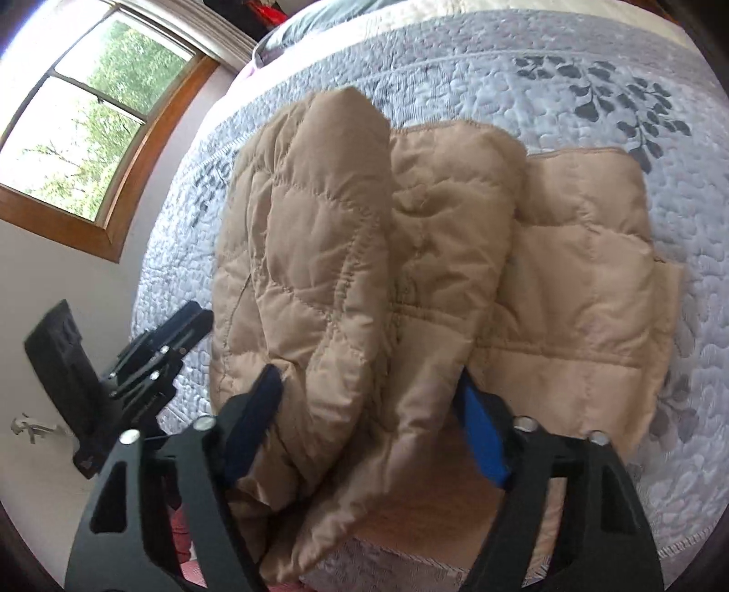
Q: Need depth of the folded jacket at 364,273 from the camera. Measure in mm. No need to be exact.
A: Along the camera's viewing axis, the folded jacket at 364,273 is 98 mm out.
